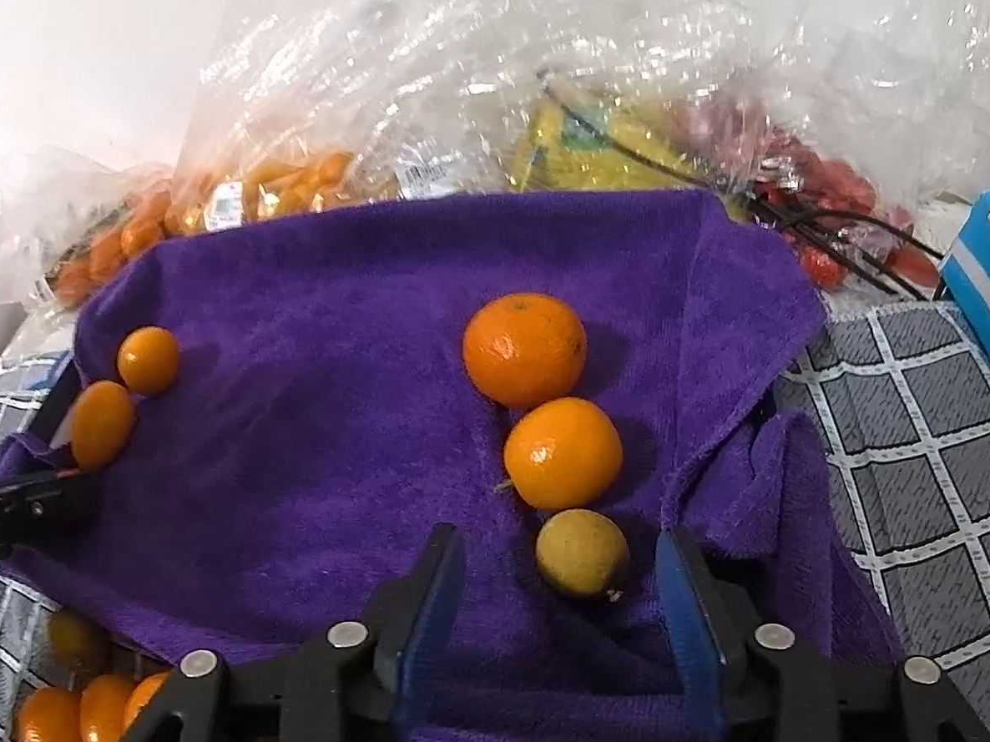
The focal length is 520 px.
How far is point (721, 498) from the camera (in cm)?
13.0
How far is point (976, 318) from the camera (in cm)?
17.5
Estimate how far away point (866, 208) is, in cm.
22.1
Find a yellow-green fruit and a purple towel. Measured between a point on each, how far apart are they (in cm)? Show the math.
Yellow-green fruit: pixel (581, 545), depth: about 12.5 cm
Purple towel: pixel (321, 424), depth: about 18.0 cm
Offset across the image: about 9.9 cm
Depth offset = 18.0 - 12.5 = 5.5 cm
Distance = sqrt(offset across the image^2 + depth offset^2) = sqrt(9.9^2 + 5.5^2) = 11.3 cm
